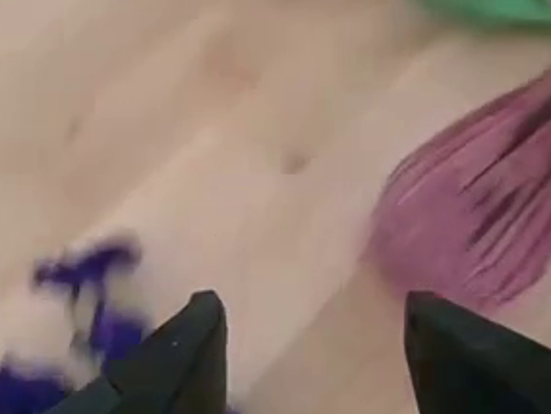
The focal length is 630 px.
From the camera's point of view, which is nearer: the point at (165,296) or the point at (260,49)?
the point at (165,296)
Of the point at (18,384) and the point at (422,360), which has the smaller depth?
the point at (422,360)
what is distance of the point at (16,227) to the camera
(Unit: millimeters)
approximately 256mm
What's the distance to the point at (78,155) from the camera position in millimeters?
approximately 270mm
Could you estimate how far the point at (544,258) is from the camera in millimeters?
approximately 261mm
